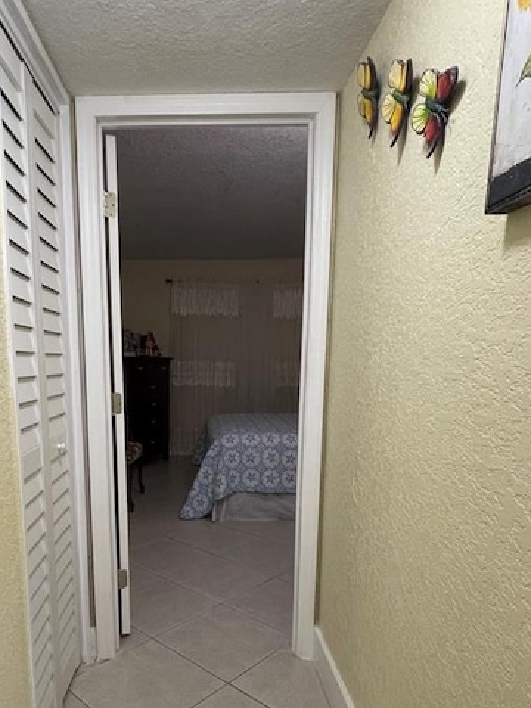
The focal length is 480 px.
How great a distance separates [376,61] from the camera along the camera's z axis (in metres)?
1.53

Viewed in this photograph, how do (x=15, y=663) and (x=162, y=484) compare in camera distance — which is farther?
(x=162, y=484)

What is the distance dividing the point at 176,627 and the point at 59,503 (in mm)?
937

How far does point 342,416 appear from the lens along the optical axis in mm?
1663

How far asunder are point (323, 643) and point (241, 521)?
1757 mm

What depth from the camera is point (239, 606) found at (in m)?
2.17

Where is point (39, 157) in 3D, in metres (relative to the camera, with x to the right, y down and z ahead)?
(-0.68, -0.56, 1.47)

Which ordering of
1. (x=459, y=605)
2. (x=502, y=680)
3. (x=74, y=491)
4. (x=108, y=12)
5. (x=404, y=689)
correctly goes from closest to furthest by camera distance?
(x=502, y=680) → (x=459, y=605) → (x=404, y=689) → (x=108, y=12) → (x=74, y=491)

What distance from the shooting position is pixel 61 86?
1.66 m

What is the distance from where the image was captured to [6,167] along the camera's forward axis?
3.93ft

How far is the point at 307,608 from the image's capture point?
1793 millimetres

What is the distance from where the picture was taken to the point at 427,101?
1144mm

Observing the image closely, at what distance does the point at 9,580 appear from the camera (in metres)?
0.95

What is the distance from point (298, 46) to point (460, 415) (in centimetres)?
119

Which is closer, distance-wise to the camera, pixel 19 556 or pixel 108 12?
pixel 19 556

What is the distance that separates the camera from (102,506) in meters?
1.68

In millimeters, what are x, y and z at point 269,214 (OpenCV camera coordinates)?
(-22, -970, 3929)

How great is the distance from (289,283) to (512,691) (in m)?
5.30

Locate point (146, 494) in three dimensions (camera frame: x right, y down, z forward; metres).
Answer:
(-1.07, 1.28, 3.97)

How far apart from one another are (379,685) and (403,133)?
1385 millimetres

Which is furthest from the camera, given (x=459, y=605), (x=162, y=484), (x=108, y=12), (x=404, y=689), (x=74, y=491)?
(x=162, y=484)

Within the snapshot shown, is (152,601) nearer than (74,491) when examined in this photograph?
No

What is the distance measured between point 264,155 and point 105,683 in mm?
2630
